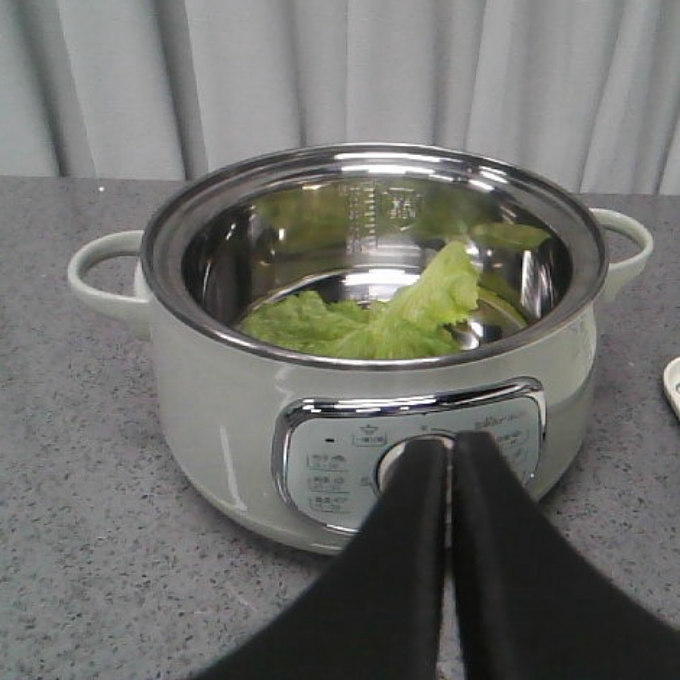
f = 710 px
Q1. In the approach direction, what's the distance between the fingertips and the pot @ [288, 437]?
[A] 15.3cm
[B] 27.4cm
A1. A

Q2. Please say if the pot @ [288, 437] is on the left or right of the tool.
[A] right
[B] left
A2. B

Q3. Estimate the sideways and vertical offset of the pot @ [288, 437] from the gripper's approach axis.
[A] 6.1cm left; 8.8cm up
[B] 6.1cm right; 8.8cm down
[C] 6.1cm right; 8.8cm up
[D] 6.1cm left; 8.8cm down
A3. D

